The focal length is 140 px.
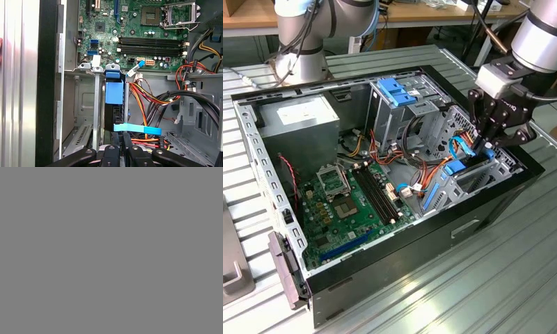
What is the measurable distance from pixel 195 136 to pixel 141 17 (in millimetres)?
275

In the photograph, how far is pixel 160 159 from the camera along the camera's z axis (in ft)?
0.324

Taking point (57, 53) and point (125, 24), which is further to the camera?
point (125, 24)

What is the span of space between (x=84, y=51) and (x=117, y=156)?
0.253m

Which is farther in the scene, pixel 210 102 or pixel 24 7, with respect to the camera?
pixel 24 7

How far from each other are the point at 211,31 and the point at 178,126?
22.6 cm

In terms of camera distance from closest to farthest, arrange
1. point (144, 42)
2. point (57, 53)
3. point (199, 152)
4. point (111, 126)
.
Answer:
1. point (57, 53)
2. point (111, 126)
3. point (199, 152)
4. point (144, 42)

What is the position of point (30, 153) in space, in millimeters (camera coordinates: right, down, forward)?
(-196, 164, 331)

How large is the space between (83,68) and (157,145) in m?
0.128

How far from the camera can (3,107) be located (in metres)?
0.325

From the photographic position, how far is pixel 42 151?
15.2 centimetres

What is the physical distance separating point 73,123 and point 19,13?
11.24 inches

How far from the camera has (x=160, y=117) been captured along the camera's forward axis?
322mm

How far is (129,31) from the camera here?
30.8 cm

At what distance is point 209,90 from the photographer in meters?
0.236

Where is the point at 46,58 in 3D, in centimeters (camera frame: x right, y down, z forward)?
(-7.1, -3.0, 14.9)

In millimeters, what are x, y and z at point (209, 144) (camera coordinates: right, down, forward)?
(168, 101, 233)

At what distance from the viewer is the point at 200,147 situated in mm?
256

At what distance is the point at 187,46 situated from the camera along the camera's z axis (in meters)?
0.308

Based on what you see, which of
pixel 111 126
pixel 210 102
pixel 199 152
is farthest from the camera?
pixel 199 152

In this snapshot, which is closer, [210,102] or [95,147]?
[95,147]

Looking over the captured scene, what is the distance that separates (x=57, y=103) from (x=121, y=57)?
0.627 feet

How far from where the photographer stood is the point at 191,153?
0.748ft
